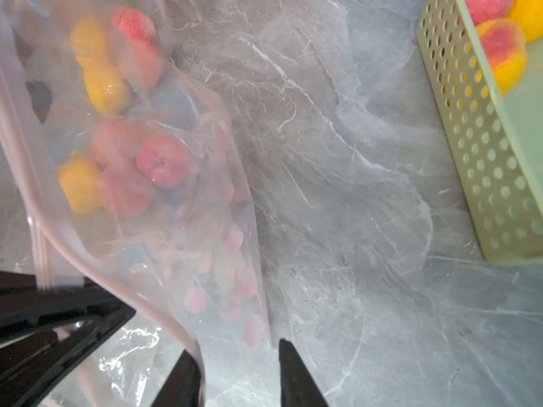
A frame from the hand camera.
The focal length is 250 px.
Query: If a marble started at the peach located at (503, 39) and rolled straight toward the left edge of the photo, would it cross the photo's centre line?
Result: yes
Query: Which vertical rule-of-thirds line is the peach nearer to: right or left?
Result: right
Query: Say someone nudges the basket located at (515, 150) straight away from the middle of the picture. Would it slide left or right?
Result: right
